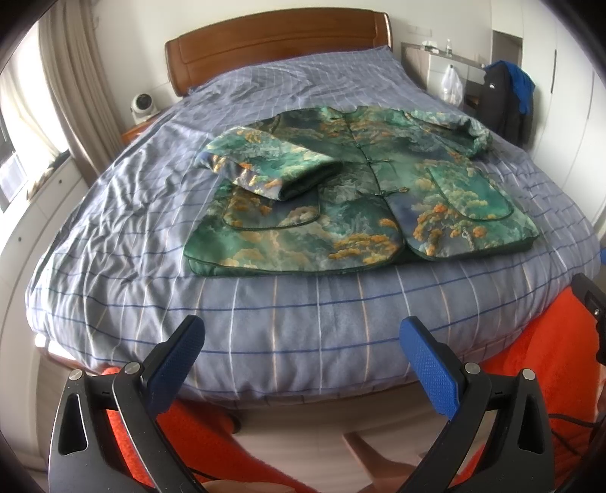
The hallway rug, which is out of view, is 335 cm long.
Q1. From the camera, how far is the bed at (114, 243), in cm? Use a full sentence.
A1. From the viewpoint of this photo, the bed at (114, 243) is 36.8cm away.

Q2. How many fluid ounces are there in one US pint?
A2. 16 fluid ounces

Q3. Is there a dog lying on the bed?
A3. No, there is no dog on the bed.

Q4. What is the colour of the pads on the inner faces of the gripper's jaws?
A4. The pads on the gripper's jaws are blue.

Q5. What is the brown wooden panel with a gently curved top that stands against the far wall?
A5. It is the headboard of the bed.

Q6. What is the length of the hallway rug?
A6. 335 cm

